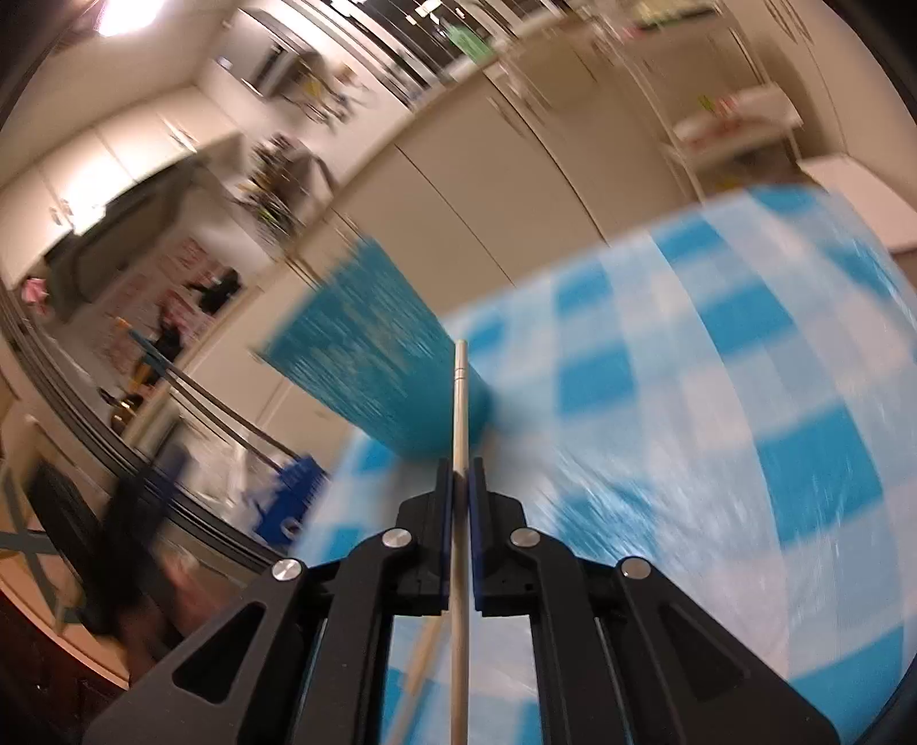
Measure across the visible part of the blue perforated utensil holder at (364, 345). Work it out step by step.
True size ≈ 10.3 cm
Edge pixels: (342, 416), (432, 314)
Size in the image = √((432 − 342)² + (416 − 314)²) = 136 px
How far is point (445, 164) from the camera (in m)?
0.955
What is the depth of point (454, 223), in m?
1.111
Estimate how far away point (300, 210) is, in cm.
162.1
